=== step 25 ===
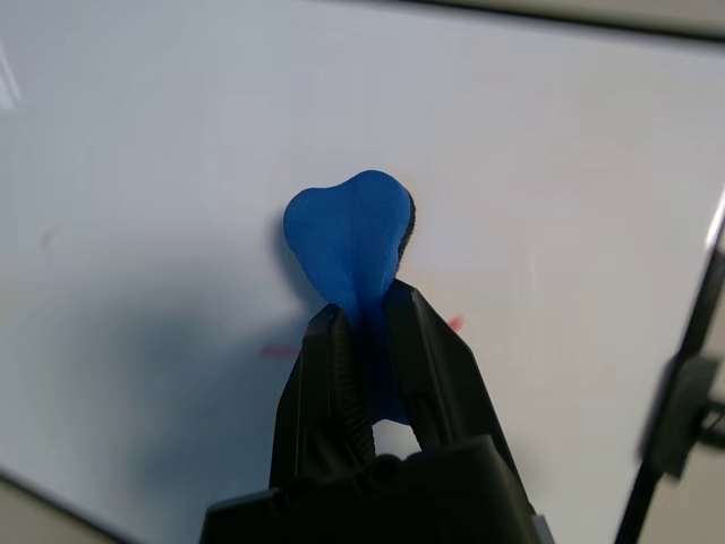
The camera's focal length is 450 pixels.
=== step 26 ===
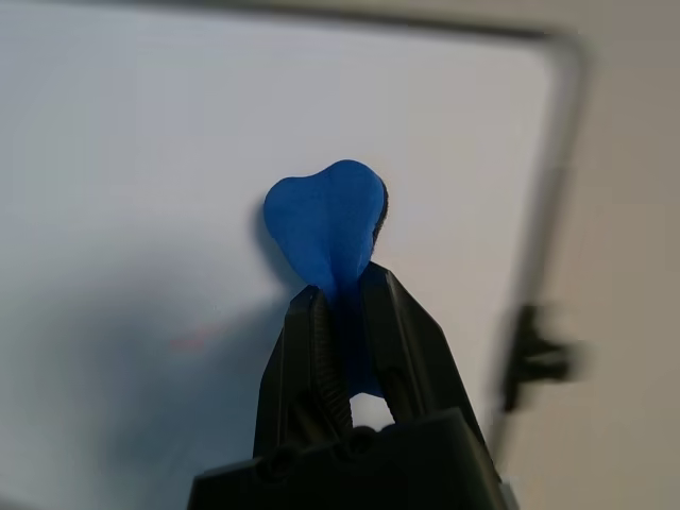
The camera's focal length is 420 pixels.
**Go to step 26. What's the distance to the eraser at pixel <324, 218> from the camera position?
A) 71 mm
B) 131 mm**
B)

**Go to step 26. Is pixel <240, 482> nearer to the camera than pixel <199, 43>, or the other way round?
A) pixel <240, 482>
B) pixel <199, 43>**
A)

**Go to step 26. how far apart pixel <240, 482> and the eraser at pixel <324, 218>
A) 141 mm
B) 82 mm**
B)

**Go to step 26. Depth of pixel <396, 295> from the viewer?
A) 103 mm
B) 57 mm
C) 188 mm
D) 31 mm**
A)

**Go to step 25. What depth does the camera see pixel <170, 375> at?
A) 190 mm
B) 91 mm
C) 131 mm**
A)

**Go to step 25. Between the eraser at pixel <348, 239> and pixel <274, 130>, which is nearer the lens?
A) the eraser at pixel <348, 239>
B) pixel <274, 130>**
A)

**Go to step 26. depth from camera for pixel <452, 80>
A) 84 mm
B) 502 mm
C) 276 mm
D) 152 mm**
D)

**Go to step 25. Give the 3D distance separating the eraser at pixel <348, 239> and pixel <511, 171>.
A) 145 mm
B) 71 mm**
B)

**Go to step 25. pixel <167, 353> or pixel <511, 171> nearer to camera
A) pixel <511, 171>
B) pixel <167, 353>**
A)

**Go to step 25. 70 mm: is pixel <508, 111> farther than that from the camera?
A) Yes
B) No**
A)

